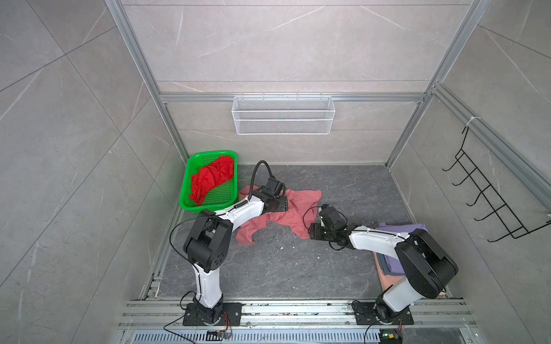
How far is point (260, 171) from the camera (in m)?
1.196
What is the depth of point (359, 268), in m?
0.859
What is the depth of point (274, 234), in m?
0.954
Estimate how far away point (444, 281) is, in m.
0.451
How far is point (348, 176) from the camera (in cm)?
118.2
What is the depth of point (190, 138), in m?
1.120
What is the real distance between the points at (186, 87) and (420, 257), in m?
1.025
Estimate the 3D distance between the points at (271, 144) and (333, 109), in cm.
41.0
